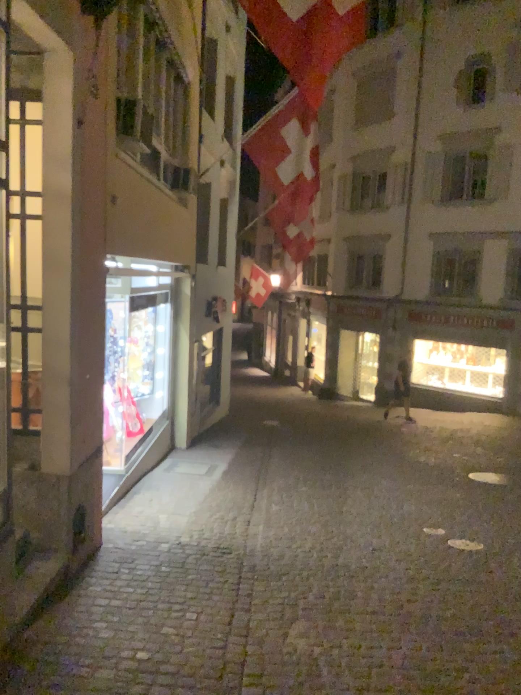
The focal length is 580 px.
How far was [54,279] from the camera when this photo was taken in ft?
12.5

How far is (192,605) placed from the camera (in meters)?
3.69

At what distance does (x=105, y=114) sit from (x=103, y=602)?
3.32 meters

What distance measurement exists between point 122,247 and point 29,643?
3.00 m

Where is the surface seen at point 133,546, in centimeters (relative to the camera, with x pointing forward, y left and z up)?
(463, 101, -164)

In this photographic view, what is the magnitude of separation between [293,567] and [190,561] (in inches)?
30.5

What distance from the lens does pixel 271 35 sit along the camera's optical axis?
4.00 meters

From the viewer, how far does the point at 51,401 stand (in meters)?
3.86

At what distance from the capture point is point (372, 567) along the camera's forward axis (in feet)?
14.4

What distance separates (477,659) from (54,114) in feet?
13.4

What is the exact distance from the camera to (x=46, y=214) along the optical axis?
149 inches

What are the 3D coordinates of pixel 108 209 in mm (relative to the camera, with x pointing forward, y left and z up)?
(4539, 1177, 1020)

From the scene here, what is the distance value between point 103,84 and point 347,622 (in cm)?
393

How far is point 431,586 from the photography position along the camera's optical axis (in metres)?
4.10

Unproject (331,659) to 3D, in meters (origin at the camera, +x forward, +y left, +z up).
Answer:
(3.13, -0.39, -1.72)

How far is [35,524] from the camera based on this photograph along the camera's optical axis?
367 centimetres

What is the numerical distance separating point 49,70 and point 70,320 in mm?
1583

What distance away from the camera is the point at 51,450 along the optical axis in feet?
12.8
